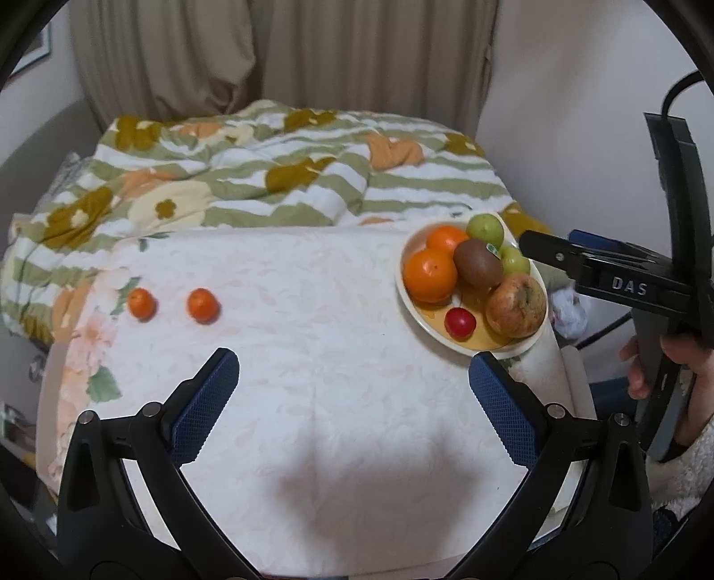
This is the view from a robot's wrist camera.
Estimate how far from the lens pixel 207,422 is. Use a full sentence. The distance between the lens and pixel 207,422 is 0.075 m.
Need depth of pixel 536,112 from the camera. Use a full sentence. The distance between the lens and pixel 536,112 is 0.735 m.
Next: pixel 381,161 or pixel 373,429, which is closer to the camera? Use a full sentence. Looking at pixel 381,161 and pixel 373,429, what sits nearer the lens is pixel 373,429.
From where the camera stands, is pixel 237,177 or pixel 519,213 closer? Use a full sentence. Between pixel 237,177 and pixel 519,213, the one that comes first in depth is pixel 519,213.
depth of pixel 391,277
Use a full sentence. Seen from the camera, pixel 391,277 lies at a depth of 0.332 m.
